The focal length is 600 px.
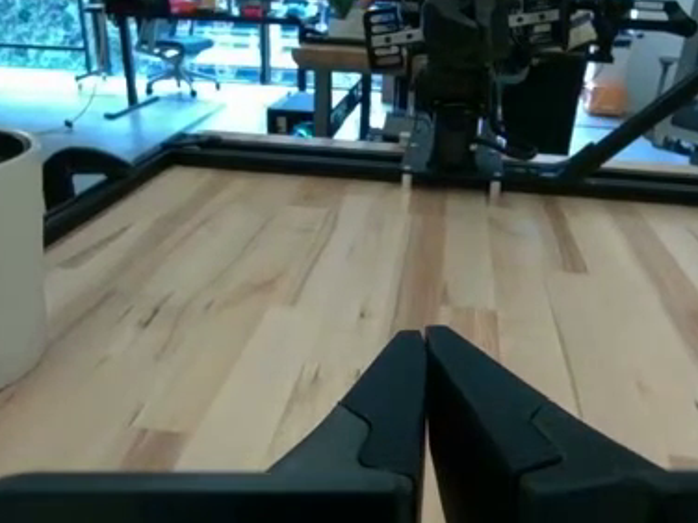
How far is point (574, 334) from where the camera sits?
0.450m

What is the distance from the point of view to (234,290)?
1.638ft

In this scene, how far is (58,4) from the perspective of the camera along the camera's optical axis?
4856 millimetres

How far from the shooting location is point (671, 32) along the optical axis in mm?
2098

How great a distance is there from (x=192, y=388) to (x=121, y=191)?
1.330 feet

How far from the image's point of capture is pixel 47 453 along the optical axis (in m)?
0.316

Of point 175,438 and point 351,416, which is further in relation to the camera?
point 175,438

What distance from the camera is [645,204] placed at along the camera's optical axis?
757 millimetres

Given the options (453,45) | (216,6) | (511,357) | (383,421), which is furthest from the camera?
(216,6)

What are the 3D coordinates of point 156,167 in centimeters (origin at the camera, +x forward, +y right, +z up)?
(79.6, -25.3, 12.4)

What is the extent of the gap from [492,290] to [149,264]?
0.997ft

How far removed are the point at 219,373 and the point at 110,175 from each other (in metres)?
0.427

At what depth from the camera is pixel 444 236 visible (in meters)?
0.632

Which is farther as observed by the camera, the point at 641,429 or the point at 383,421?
the point at 641,429

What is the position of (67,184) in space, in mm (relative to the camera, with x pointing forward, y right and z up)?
(710, -330, 91)

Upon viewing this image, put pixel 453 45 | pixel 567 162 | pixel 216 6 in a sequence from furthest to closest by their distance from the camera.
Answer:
pixel 216 6, pixel 567 162, pixel 453 45

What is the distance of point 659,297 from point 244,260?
369 millimetres

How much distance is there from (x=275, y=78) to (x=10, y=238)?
477.6 cm

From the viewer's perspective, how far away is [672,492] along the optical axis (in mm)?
35

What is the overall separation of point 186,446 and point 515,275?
0.334m

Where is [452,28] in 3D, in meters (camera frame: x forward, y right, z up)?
(0.536, 0.093, 0.211)

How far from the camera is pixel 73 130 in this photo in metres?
4.087

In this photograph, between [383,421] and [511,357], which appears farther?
[511,357]
